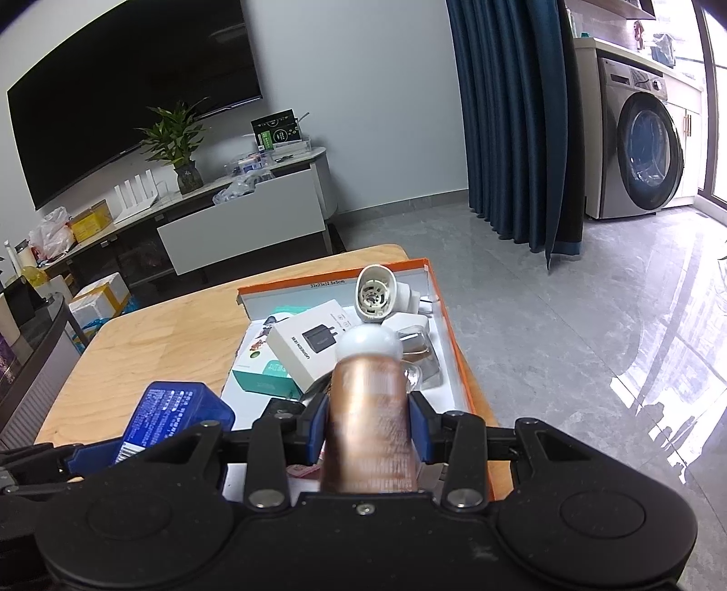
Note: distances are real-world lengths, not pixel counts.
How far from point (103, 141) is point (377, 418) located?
1.796 m

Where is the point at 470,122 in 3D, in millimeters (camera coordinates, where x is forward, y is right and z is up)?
(1269, 461, 871)

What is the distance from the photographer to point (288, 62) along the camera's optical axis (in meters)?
1.152

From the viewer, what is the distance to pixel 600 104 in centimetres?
97.9

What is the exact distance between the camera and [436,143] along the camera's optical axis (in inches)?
58.82

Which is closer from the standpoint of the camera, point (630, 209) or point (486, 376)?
point (486, 376)

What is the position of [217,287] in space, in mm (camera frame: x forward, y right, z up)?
(528, -248, 53)

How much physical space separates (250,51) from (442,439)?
1.595 meters

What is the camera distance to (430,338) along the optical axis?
304 millimetres

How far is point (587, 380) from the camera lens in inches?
27.03

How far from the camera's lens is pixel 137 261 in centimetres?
123.1

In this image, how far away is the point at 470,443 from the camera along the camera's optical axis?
0.080m

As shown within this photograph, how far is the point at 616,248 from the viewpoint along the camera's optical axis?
113.0 centimetres

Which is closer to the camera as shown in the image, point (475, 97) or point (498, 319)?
point (498, 319)

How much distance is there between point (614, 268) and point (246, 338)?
127.1 centimetres

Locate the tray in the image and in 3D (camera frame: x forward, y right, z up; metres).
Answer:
(442,358), at (0.280, 0.065, -0.033)

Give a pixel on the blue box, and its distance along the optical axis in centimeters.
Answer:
(177, 418), 15.0 centimeters

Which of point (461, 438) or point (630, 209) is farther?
point (630, 209)

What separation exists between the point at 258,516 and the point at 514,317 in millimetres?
983

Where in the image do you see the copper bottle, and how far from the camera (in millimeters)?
[370,423], 115 millimeters
